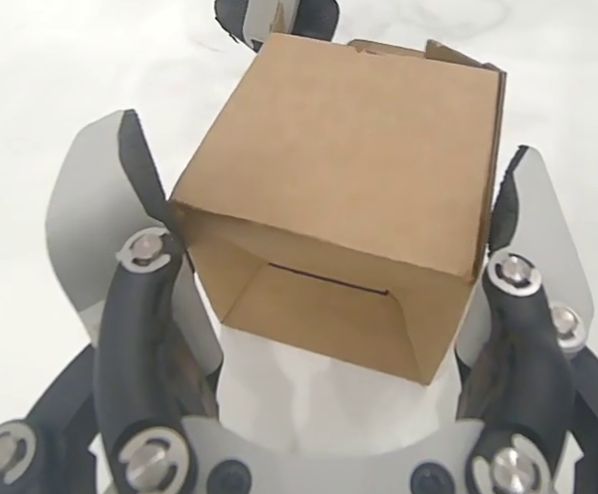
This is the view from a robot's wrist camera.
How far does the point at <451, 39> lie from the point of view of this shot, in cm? 27.8cm.
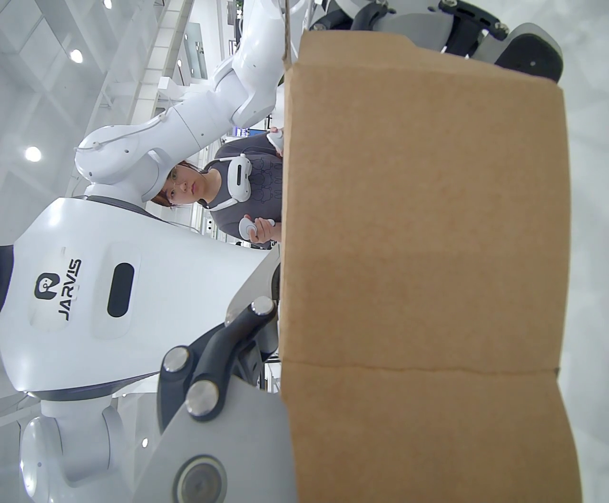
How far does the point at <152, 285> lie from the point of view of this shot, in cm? 31.6cm.
